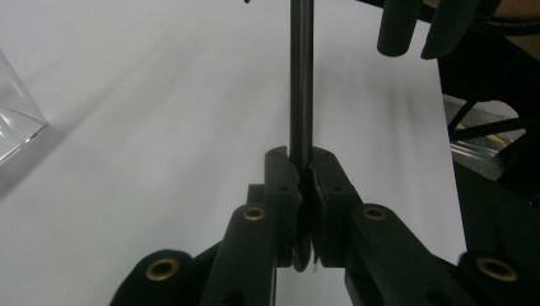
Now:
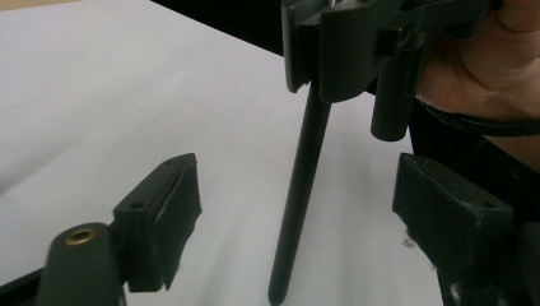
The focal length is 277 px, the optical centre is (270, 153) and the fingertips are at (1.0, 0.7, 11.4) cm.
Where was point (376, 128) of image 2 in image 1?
[382, 43]
